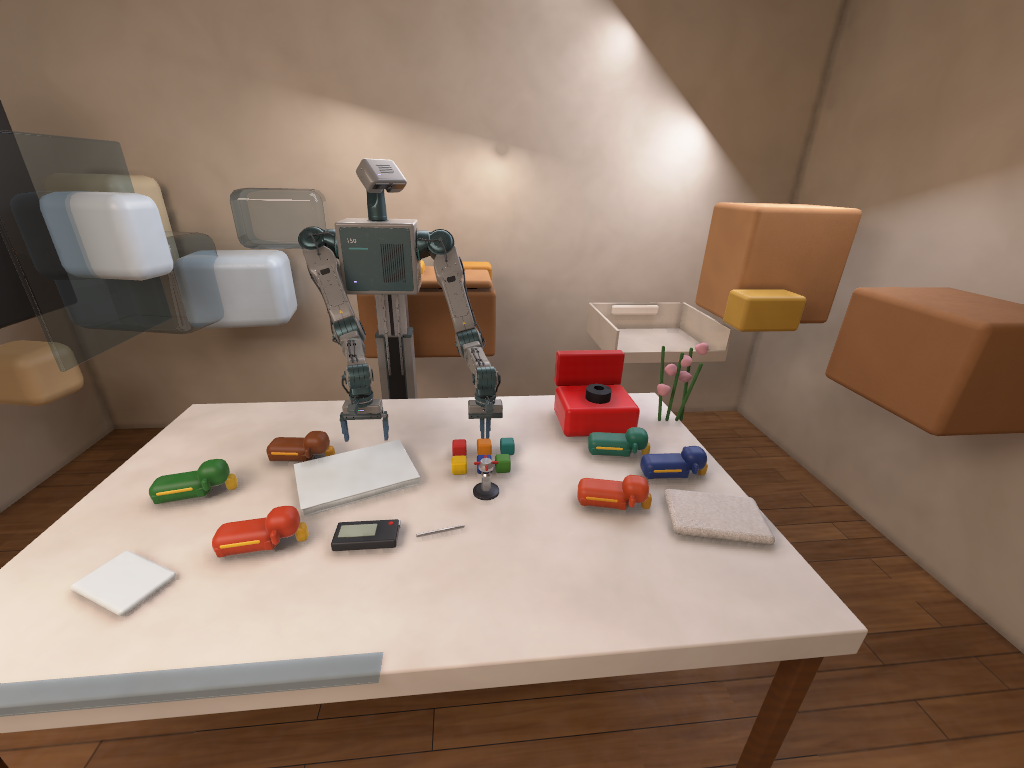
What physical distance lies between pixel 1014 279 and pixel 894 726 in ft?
5.46

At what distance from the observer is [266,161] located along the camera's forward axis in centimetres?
244.3

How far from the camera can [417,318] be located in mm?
2239

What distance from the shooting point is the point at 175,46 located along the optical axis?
7.221 ft

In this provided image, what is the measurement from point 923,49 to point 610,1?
1447 mm

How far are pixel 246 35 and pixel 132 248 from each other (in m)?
1.25

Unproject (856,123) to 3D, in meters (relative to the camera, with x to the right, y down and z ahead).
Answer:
(1.810, -1.369, 2.361)

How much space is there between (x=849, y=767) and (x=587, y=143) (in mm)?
2869

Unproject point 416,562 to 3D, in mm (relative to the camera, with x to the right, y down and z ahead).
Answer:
(-235, 440, 1108)

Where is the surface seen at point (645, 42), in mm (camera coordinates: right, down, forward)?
(712, -1822, 2397)

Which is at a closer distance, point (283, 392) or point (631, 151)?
point (631, 151)

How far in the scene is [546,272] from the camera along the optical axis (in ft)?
9.37

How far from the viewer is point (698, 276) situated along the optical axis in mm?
2973

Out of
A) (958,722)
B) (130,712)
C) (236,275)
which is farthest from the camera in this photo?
(236,275)

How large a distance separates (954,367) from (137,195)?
3006mm

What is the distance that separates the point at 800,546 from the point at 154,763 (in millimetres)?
2610

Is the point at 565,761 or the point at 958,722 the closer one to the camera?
the point at 565,761

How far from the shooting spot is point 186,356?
2840 mm

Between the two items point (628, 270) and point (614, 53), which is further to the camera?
point (628, 270)

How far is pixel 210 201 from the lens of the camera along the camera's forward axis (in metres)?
2.50

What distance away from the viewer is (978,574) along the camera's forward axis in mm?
1842

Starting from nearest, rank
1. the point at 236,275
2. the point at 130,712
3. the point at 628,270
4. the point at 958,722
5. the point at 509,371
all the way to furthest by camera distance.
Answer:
1. the point at 130,712
2. the point at 958,722
3. the point at 236,275
4. the point at 628,270
5. the point at 509,371

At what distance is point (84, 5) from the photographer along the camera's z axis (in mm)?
2104
